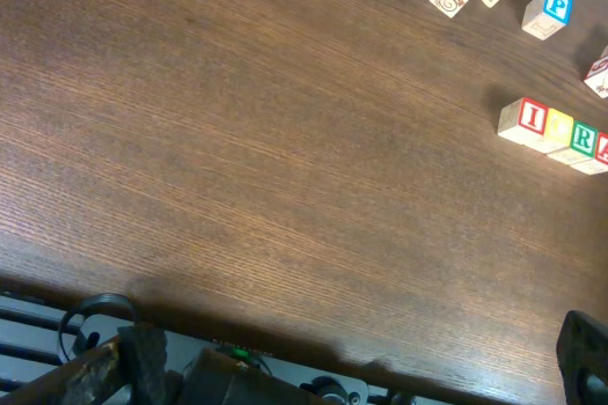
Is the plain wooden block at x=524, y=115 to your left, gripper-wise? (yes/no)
no

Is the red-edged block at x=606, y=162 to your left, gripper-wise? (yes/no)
no

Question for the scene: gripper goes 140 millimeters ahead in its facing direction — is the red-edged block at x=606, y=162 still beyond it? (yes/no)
yes

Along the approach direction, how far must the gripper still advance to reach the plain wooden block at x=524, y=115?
The plain wooden block at x=524, y=115 is 10.9 inches ahead.

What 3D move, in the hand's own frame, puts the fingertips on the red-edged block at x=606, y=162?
Go 9.9 inches to the right, 1.9 inches down and 11.0 inches forward.

